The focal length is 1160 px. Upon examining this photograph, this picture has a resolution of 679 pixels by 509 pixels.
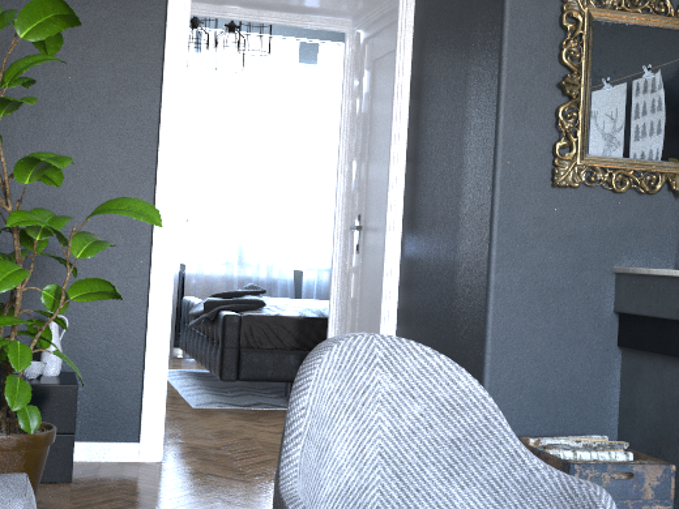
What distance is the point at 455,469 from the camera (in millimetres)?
2164

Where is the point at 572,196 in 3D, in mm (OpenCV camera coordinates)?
(883, -221, 4379)

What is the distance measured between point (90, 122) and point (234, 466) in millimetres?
1632

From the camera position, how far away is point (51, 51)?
418cm

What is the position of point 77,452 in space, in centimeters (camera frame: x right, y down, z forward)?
(-113, 85, 502)

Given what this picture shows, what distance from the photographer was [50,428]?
13.2 feet

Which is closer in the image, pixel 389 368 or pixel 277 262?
pixel 389 368

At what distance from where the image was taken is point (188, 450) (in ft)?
17.8

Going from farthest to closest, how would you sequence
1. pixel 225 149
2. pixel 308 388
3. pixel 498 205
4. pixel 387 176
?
1. pixel 225 149
2. pixel 387 176
3. pixel 498 205
4. pixel 308 388

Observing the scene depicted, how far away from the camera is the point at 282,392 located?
7850mm

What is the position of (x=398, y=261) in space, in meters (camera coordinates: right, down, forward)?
(0.27, 0.03, 5.36)

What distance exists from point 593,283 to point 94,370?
7.11ft

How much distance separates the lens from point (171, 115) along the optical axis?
5.09m

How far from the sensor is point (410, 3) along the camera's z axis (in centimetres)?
536

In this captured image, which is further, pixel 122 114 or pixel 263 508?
pixel 122 114

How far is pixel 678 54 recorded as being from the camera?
14.6 ft

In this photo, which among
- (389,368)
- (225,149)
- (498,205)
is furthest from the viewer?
(225,149)

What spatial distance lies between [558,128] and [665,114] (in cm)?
44

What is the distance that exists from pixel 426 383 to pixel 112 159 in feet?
10.4

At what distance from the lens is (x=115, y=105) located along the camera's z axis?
5.06 meters

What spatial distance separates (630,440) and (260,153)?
5937mm

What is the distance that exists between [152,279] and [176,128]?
0.67 m

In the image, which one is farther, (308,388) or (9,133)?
(9,133)
